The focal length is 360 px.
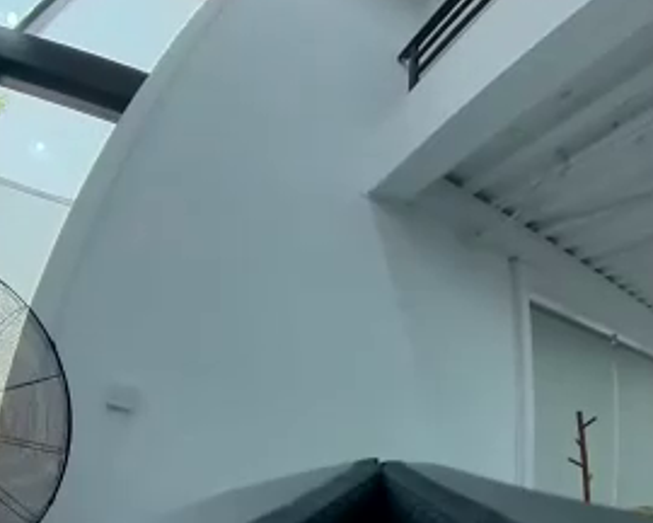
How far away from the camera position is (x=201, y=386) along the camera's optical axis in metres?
1.20

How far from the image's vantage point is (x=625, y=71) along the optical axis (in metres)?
1.09

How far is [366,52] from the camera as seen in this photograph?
2.19 metres

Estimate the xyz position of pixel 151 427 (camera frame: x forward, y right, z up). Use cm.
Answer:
(108.9, -58.2, -53.1)

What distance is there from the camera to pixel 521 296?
77.93 inches

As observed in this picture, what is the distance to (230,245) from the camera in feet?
4.64

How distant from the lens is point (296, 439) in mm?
1255

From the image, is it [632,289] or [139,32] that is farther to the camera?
[632,289]

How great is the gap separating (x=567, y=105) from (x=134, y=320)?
1914 mm

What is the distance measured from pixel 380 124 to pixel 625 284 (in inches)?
98.43

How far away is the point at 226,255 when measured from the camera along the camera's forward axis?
1.39 m

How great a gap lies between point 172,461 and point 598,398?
2910 mm

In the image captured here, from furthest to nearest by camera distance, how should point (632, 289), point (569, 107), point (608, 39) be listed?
point (632, 289) → point (569, 107) → point (608, 39)

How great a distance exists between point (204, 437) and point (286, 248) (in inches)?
30.67

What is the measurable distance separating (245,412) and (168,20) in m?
2.37

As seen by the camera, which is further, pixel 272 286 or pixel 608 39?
pixel 272 286

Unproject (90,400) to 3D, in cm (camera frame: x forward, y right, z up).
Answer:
(104.3, -76.4, -43.3)

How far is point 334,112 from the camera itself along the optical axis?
6.178 feet

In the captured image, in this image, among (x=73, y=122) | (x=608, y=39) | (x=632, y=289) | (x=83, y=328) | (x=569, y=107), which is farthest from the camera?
(x=632, y=289)

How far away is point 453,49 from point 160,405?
1.79 m

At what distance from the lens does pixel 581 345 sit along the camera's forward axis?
235.7cm

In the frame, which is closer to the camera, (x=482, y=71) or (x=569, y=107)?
(x=482, y=71)

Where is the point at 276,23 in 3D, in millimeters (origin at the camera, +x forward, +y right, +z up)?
(1962, -320, 1402)
